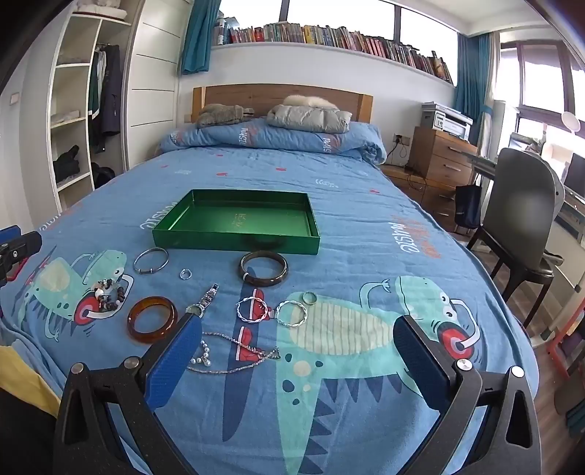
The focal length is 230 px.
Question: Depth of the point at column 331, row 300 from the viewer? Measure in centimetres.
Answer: 30.4 centimetres.

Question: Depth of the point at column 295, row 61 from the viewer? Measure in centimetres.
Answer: 142.5 centimetres.

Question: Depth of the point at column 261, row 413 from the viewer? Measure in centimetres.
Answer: 17.6 centimetres.

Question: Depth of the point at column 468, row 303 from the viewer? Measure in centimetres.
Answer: 30.6 centimetres.

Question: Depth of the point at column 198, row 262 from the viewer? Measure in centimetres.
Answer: 34.0 centimetres.

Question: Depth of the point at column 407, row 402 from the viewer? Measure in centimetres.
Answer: 18.3 centimetres.

